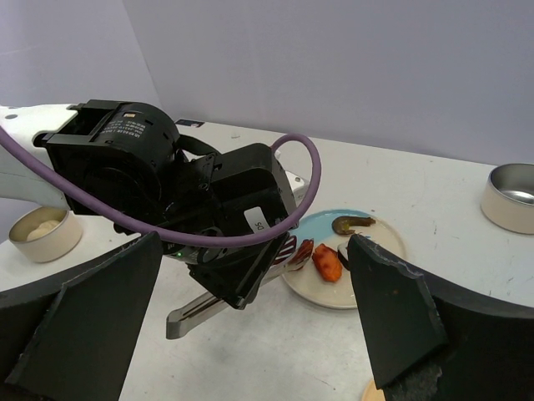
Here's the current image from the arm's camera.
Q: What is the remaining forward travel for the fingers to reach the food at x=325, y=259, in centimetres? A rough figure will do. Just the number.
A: 18
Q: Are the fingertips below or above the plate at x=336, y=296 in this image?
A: Above.
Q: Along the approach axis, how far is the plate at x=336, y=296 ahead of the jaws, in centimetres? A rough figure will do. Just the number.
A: 12
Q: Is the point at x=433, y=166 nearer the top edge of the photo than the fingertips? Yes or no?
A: Yes.
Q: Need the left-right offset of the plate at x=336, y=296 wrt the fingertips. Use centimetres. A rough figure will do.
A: right: 11
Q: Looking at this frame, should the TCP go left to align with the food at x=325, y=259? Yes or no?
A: No.
